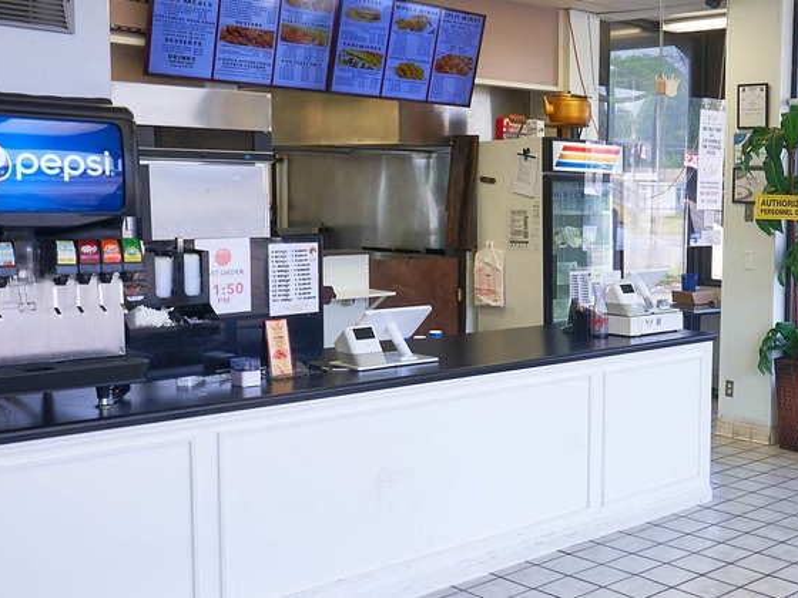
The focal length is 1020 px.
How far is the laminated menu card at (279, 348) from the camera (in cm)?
391.6
